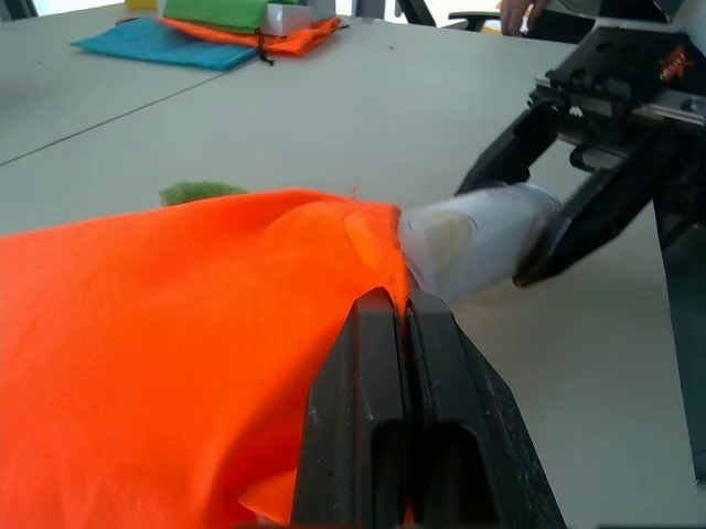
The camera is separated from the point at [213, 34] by 20.2 in.
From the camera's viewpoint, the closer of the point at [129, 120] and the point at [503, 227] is the point at [503, 227].
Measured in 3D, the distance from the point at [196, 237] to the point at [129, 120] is 10.3 in.
